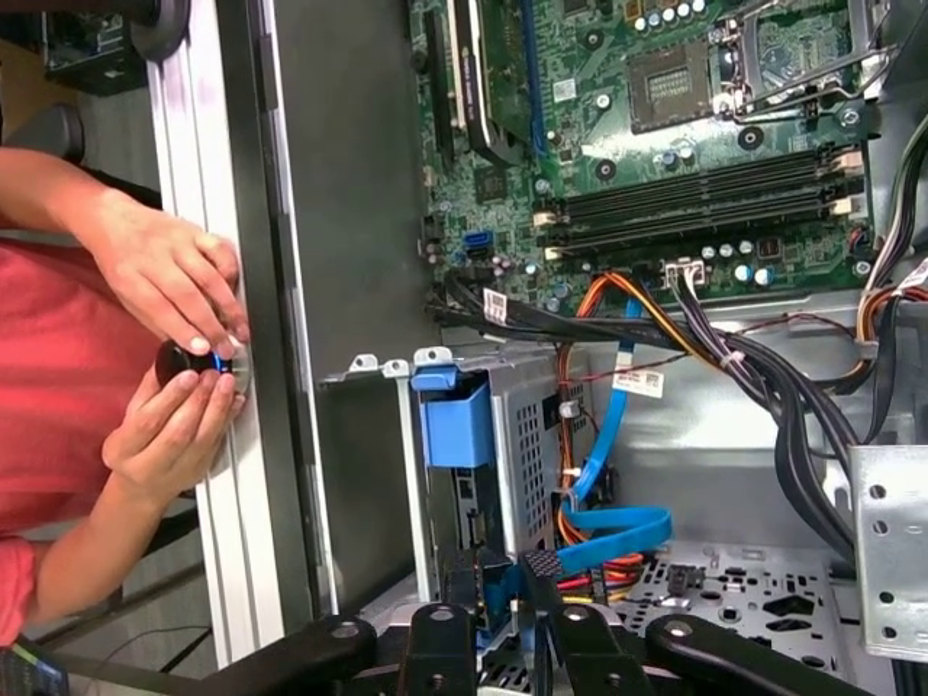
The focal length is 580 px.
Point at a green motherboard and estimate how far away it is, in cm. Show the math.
Pixel: (627, 163)
Endpoints: (423, 158), (865, 143)
Span in pixels = sqrt((865 - 423)^2 + (158 - 143)^2) = 442 px
Real span: about 24.6 cm
Depth = focal length * real span / span in pixels = 580 * 24.6 / 442 = 32.3 cm
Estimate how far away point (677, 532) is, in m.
0.344
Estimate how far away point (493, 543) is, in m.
0.233
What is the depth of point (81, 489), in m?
0.664
